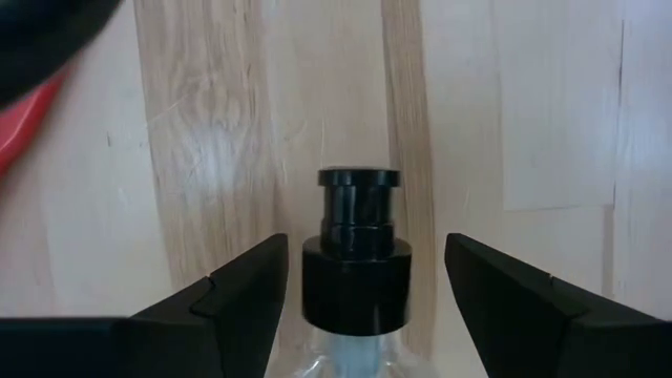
forward gap from the fingertips along the tool axis to the red spoon at pixel (22, 117): 2.5 centimeters
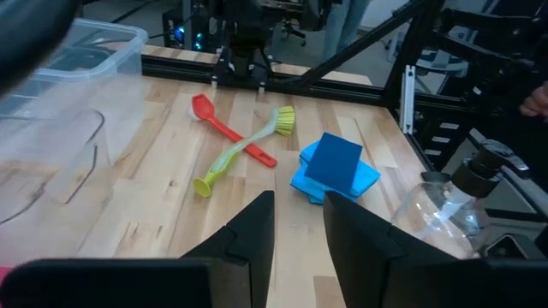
forward gap from the fingertips along the tool axis to the bottle at pixel (440, 215): 10.8 centimeters
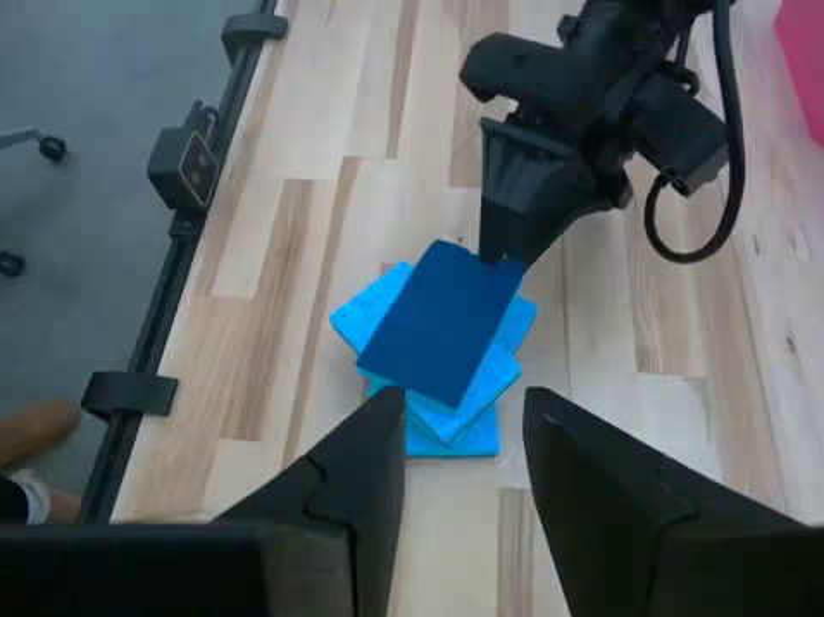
forward gap from the fingertips along the tool axis to the top sponge at pixel (436, 330): 20.8 centimeters
